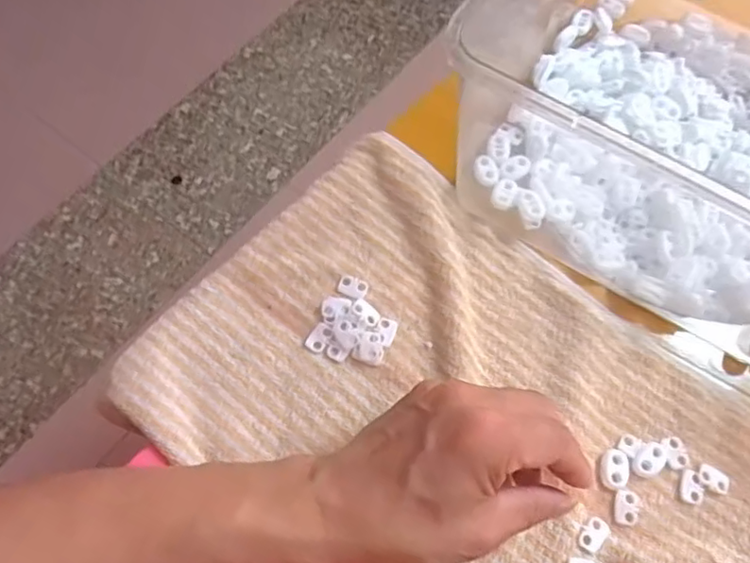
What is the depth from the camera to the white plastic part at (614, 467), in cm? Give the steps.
Opposite edges: (614, 448), (614, 490)
True size parallel to the image plane ~ 2.4 cm
Size in pixels = 490 - 448 = 42 px
Focal length ~ 620 px
Depth = focal length * true size / size in pixels = 620 * 2.4 / 42 = 35.4 cm
